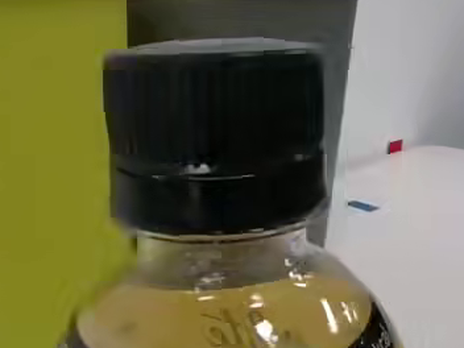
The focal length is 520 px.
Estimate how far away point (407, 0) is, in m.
0.705
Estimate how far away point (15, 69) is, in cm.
22.6
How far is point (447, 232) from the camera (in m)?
0.526
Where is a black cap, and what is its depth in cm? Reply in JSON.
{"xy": [197, 137], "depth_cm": 7.8}
